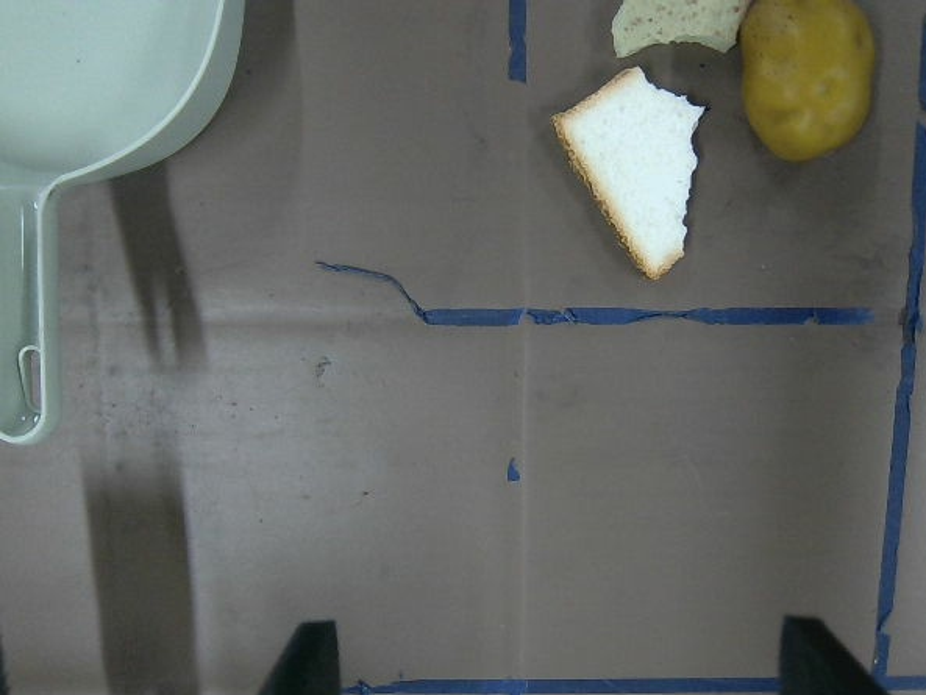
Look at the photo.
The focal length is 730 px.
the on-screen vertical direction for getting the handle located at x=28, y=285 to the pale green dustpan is up
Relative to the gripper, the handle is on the left.
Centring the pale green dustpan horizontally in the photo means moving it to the right.
